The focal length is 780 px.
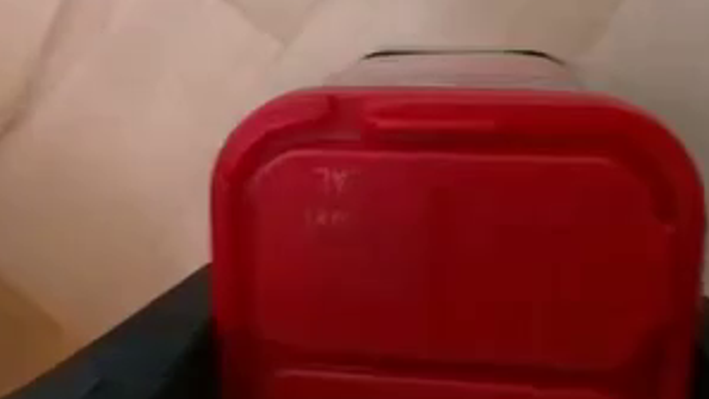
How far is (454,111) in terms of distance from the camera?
0.073 metres

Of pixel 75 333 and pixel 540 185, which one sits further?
pixel 75 333

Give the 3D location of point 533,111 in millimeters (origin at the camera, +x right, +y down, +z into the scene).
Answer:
(17, -8, 71)

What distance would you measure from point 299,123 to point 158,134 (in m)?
0.095

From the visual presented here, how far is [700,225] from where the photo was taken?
72 millimetres

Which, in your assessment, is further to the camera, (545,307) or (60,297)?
(60,297)

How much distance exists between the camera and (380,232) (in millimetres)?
76

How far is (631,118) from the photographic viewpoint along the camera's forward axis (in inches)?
2.77

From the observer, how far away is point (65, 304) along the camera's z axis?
7.04 inches

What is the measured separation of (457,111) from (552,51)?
77mm

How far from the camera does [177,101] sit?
16.0 cm

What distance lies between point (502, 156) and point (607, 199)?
0.034ft

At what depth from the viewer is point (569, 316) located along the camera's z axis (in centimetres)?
7.5

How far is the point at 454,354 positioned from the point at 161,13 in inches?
4.23

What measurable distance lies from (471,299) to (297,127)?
24 millimetres

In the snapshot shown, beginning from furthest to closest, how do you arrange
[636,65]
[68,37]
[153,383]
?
[68,37] > [636,65] > [153,383]

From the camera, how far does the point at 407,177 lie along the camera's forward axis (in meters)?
0.074

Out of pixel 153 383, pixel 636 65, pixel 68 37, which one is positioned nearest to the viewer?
pixel 153 383

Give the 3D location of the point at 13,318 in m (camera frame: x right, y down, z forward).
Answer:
(-0.076, 0.027, 0.173)

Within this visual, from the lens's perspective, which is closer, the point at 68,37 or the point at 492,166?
the point at 492,166

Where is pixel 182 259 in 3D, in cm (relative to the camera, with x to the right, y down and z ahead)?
(-3.7, 1.3, 16.9)

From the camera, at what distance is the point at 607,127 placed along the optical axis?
0.070 m
